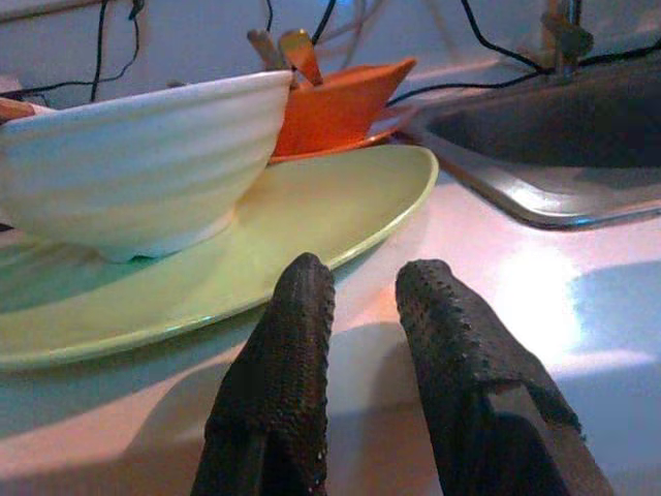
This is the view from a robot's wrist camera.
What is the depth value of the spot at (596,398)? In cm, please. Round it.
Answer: roughly 9 centimeters
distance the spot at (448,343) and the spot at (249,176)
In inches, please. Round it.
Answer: roughly 6 inches
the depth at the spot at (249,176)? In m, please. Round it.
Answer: roughly 0.20 meters
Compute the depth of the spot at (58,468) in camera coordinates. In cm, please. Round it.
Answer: roughly 10 centimeters
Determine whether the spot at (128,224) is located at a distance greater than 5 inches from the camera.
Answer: yes
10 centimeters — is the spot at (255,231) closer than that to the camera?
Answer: no
